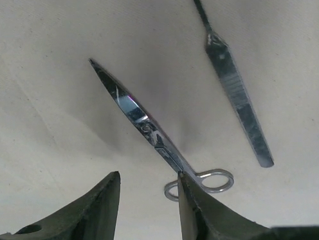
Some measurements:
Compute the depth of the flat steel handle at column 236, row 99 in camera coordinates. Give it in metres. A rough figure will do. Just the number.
0.13

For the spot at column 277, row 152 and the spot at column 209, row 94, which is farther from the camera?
spot at column 277, row 152

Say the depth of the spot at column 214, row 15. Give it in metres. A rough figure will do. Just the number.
0.10

